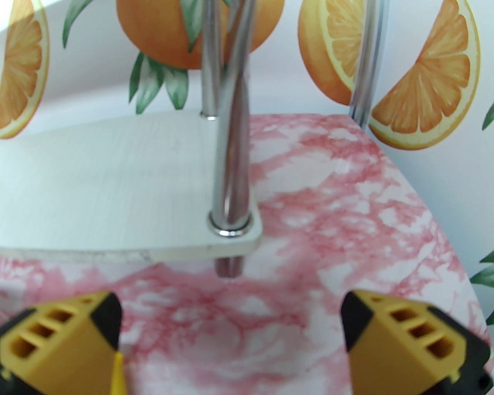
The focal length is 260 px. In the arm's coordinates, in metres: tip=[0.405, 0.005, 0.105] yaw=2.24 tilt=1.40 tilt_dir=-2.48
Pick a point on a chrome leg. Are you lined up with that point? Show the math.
Chrome leg: pixel (231, 154)
Going straight down, the gripper lands at: (232, 365)
Error right in the picture ≈ -0.002 m
Error up in the picture ≈ 0.068 m
Picture right, in the arm's axes = (cos(yaw), sin(yaw)) = (cos(2.24), sin(2.24)) = (-0.620, 0.784)
Picture up, in the arm's axes = (-sin(yaw), cos(yaw)) = (-0.784, -0.620)
Move = error right × picture right + error up × picture up = -0.002 × (-0.620, 0.784) + 0.068 × (-0.784, -0.620) = (-0.052, -0.044) m
Target = tip + move = (0.405, 0.005) + (-0.052, -0.044) = (0.353, -0.039) m
Distance to move = √((-0.052)² + (-0.044)²) = 0.068 m
Lined up (within 0.02 m)? 0.068 ≥ 0.02, so no
